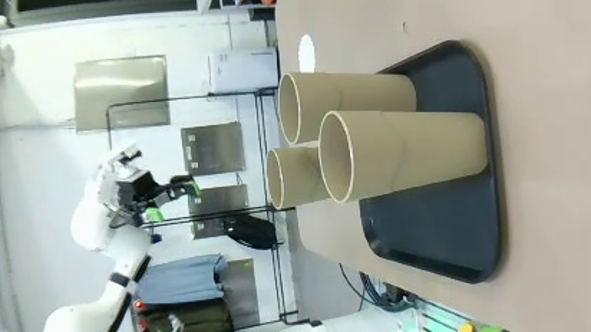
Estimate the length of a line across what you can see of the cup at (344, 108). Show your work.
Actual span: about 16.9 cm
Edges: (279, 108), (415, 108)
Apparent span = 415 - 279 = 136 px
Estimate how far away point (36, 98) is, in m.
3.869
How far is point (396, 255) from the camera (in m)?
0.729
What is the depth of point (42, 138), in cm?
388.7
